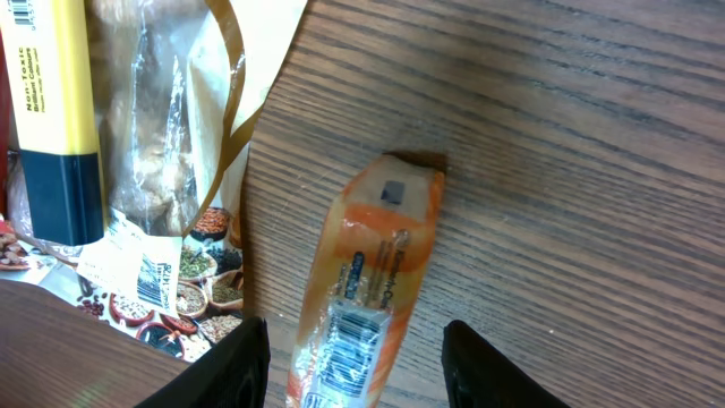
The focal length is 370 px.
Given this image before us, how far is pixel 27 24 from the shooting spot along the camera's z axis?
0.115 meters

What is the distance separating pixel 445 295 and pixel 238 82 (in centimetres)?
11.0

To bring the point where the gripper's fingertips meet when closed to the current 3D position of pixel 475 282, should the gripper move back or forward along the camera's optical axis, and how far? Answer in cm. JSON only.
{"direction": "forward", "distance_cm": 4.1}

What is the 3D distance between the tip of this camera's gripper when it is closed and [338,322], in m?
0.006

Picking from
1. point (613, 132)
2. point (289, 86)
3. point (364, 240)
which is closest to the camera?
point (364, 240)

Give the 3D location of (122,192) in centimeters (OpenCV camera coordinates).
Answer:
(-8.8, -0.4, 13.6)

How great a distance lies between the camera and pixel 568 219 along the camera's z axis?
0.393 feet

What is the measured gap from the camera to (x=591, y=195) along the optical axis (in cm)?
11.6

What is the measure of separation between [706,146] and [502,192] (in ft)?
0.183

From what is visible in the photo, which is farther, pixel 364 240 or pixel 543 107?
pixel 543 107

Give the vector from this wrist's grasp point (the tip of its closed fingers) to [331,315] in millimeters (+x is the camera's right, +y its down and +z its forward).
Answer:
(-7, -5, 1)

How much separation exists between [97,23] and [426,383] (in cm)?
18.2

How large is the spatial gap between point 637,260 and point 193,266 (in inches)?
6.14

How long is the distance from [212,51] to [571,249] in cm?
13.6

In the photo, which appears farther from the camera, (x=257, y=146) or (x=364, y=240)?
(x=257, y=146)

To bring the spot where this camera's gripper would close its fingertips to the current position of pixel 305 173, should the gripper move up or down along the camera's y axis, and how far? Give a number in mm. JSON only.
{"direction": "up", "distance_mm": 46}

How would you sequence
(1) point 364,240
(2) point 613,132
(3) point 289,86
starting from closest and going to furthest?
(1) point 364,240 < (2) point 613,132 < (3) point 289,86

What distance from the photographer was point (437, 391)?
0.155 meters

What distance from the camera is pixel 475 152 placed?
123mm

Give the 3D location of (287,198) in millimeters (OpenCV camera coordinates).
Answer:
(-29, -1, 150)

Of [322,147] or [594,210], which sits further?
[322,147]

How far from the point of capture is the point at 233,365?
0.232ft

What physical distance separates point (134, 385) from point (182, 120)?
18.4 centimetres

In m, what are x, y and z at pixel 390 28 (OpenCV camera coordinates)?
(0.010, -0.057, 0.120)

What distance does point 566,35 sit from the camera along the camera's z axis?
0.347 ft

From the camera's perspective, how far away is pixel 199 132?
130 mm

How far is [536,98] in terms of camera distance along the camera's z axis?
113 millimetres
